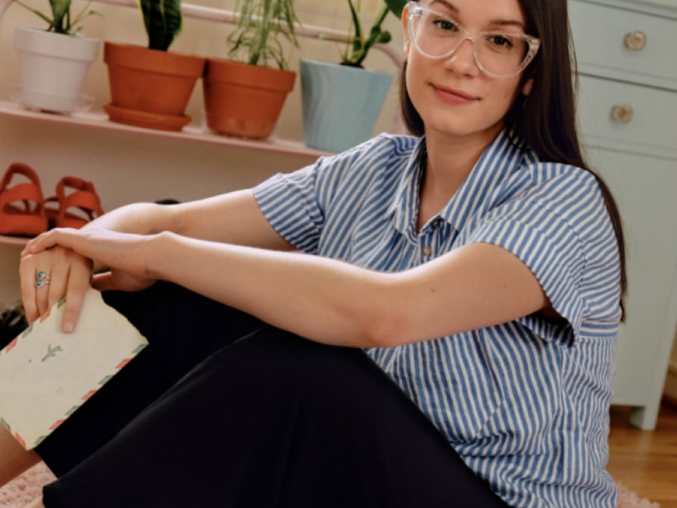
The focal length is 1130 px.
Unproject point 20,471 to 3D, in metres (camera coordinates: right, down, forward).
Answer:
(-0.35, 0.24, 1.25)

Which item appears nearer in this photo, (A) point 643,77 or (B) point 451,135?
(B) point 451,135

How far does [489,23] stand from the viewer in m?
1.22

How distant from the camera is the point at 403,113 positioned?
1.41 metres

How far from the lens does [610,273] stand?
1.23 meters

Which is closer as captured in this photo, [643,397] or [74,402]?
[74,402]

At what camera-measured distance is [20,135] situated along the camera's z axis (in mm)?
2339

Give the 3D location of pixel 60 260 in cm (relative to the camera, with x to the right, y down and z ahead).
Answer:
(-30, 1, 122)

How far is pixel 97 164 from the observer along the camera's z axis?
2.41 meters

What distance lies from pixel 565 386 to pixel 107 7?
4.87ft

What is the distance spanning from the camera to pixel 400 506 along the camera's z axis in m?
1.05

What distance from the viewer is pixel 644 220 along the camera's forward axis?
243 centimetres

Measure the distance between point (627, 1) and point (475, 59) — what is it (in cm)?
121

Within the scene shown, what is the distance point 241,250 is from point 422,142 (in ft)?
1.13

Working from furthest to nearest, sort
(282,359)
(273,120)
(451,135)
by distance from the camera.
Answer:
(273,120)
(451,135)
(282,359)

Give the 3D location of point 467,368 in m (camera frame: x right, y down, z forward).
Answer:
(0.14, 0.12, 1.20)

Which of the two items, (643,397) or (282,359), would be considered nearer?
(282,359)

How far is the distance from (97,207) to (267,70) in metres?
0.42

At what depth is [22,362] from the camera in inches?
45.9

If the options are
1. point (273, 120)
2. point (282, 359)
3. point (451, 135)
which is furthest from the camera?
point (273, 120)

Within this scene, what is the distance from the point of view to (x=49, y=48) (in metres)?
2.03

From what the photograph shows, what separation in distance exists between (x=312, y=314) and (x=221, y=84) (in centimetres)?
120

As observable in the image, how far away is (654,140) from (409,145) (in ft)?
3.73
